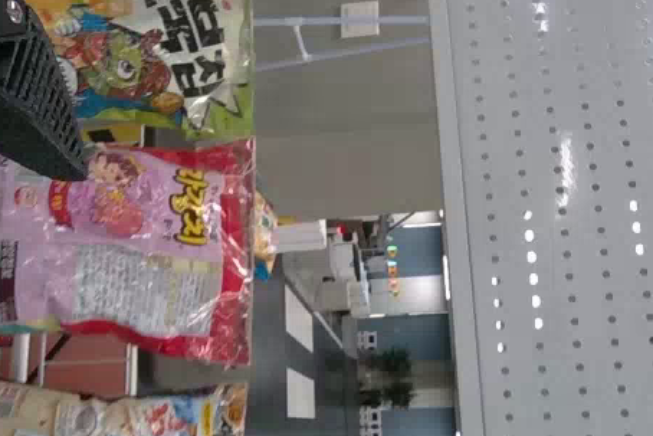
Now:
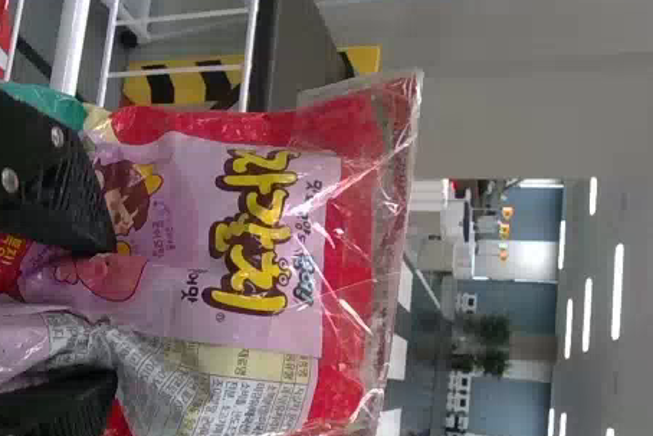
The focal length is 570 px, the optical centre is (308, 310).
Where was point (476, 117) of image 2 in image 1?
[339, 166]
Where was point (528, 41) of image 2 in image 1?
[369, 104]
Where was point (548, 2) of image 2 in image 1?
[380, 74]
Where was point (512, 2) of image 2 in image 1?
[353, 74]
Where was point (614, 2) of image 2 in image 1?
[429, 73]
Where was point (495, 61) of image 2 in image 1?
[346, 120]
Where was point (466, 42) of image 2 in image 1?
[321, 106]
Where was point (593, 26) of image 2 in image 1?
[416, 91]
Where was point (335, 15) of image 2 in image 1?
hidden
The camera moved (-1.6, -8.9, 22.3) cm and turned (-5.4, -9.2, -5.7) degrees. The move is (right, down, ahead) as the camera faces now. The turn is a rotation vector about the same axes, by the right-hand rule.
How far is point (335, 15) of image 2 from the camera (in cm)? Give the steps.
Match in image 1: hidden, so can't triangulate
Depth by eye ≈ 148.0 cm
